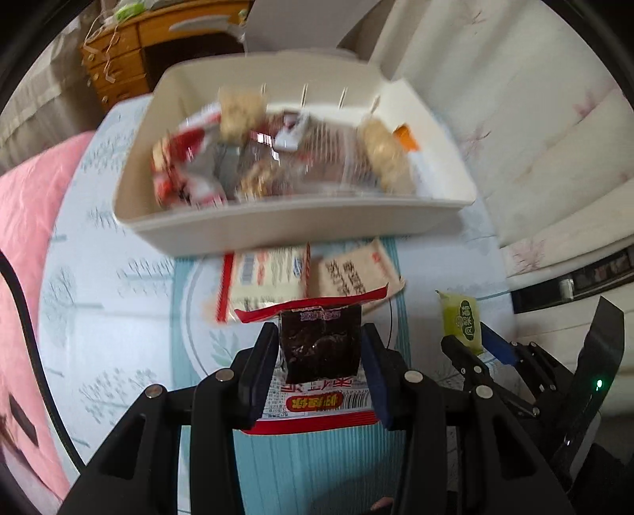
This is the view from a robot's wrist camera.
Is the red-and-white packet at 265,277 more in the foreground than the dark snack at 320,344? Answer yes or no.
No
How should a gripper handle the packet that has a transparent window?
It should grasp the packet gently by its sides to avoid crushing the contents or tearing the film.
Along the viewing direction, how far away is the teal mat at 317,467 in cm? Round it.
17 cm
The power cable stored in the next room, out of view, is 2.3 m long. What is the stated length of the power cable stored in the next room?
2.3 m
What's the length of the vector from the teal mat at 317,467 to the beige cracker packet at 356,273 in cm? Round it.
19 cm
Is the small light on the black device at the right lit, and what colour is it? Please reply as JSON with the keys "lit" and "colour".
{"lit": true, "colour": "green"}
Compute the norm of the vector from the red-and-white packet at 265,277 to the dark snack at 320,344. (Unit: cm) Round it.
10 cm
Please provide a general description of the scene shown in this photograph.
The photograph shows a table with a patterned cover, on which an off-white container holds an assortment of packaged items. Several more packets lie outside the container, and black gripper jaws are positioned around one of them. Patterned curtains, a pink fabric and a wooden piece of furniture with drawers are visible around the table.
